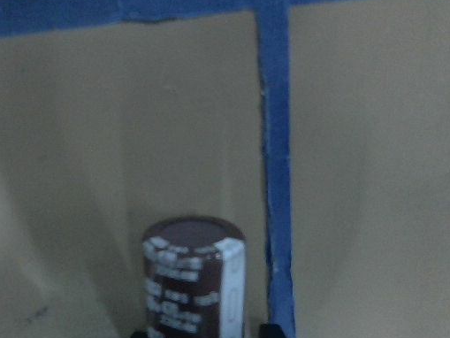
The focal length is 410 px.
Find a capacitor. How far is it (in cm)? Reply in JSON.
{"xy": [193, 254], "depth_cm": 11.3}
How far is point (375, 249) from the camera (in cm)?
14.8
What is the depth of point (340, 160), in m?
0.135
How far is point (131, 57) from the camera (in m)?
0.115
